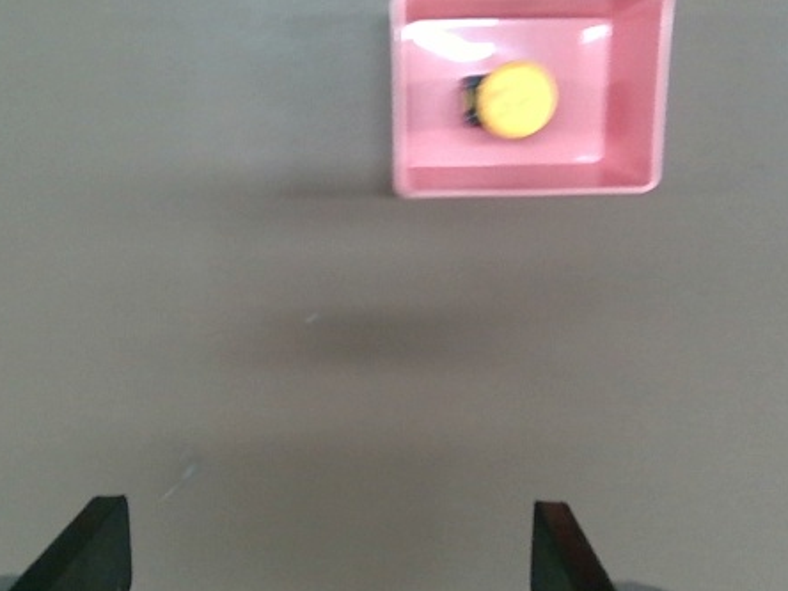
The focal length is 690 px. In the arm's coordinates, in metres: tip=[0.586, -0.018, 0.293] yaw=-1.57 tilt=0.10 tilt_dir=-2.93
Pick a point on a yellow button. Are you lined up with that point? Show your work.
Yellow button: pixel (517, 96)
Going straight down, the gripper lands at: (351, 264)
Error right in the picture ≈ 0.089 m
Error up in the picture ≈ 0.105 m
Picture right, in the arm's axes = (cos(yaw), sin(yaw)) = (cos(-1.57), sin(-1.57)) = (0.001, -1.000)
Picture up, in the arm's axes = (-sin(yaw), cos(yaw)) = (1.000, 0.001)
Move = error right × picture right + error up × picture up = 0.089 × (0.001, -1.000) + 0.105 × (1.000, 0.001) = (0.105, -0.089) m
Target = tip + move = (0.586, -0.018) + (0.105, -0.089) = (0.691, -0.107) m
Length of the move = √(0.105² + (-0.089)²) = 0.138 m
Lined up (within 0.02 m)? 0.138 ≥ 0.02, so no
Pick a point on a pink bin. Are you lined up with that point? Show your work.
Pink bin: pixel (600, 36)
Going straight down, the gripper lands at: (351, 264)
Error right in the picture ≈ 0.157 m
Error up in the picture ≈ 0.143 m
Picture right, in the arm's axes = (cos(yaw), sin(yaw)) = (cos(-1.57), sin(-1.57)) = (0.001, -1.000)
Picture up, in the arm's axes = (-sin(yaw), cos(yaw)) = (1.000, 0.001)
Move = error right × picture right + error up × picture up = 0.157 × (0.001, -1.000) + 0.143 × (1.000, 0.001) = (0.143, -0.157) m
Target = tip + move = (0.586, -0.018) + (0.143, -0.157) = (0.729, -0.175) m
Length of the move = √(0.143² + (-0.157)²) = 0.212 m
Lined up (within 0.02 m)? 0.212 ≥ 0.02, so no
